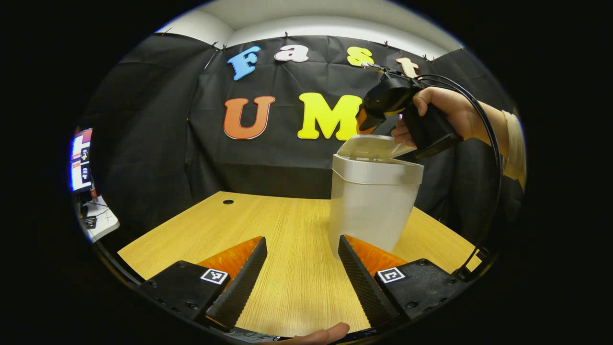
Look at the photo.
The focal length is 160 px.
**Could you figure out which of pixel 195,191 and pixel 275,268 is farther away?**
pixel 195,191

**Could you figure out which of pixel 270,243 and pixel 257,162 is farther away?**
pixel 257,162

**Could you figure out which of pixel 348,118 and pixel 315,218 is farther away?**
pixel 348,118

**Tell me how far into the scene pixel 180,136 sits, measured from the camera.**
roughly 601 millimetres

**How far is it from pixel 257,162 over to pixel 315,218?**
roughly 418 millimetres

